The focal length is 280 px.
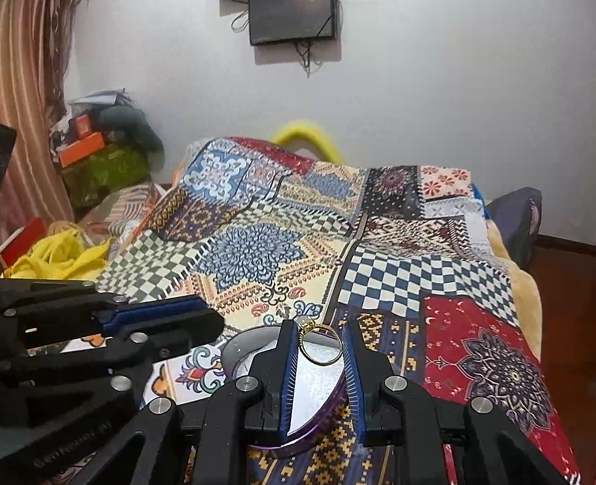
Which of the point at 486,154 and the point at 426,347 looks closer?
the point at 426,347

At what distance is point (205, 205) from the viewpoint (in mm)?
558

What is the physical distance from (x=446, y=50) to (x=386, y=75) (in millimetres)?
316

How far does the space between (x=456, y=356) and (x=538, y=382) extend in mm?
104

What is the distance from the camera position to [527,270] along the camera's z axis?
110.8 centimetres

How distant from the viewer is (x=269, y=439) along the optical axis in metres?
0.063

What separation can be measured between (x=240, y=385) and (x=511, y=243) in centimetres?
132.1

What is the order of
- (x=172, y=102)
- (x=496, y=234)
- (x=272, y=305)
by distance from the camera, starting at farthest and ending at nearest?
(x=172, y=102)
(x=496, y=234)
(x=272, y=305)

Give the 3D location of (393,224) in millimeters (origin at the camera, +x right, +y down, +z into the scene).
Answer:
(193, -38, 555)

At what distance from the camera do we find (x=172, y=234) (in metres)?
0.499

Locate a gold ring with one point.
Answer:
[320, 345]

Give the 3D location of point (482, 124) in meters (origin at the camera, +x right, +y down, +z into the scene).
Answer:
(0.849, -0.571, 1.038)

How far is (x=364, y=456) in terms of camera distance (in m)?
0.143

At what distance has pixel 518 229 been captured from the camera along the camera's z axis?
3.190 ft

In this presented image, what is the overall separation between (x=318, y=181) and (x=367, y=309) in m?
0.469

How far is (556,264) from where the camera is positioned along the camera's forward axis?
111.8cm

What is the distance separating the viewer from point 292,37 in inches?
40.02

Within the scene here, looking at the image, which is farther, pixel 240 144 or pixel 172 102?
pixel 172 102
